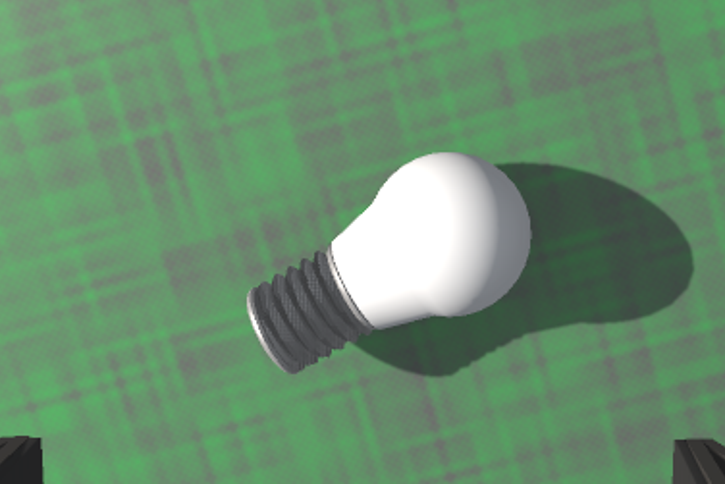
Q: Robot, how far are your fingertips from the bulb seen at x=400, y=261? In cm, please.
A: 10.8 cm, roughly.
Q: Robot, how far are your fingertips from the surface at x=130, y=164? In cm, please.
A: 16.6 cm, roughly.
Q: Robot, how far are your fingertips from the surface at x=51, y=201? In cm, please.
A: 17.6 cm, roughly.
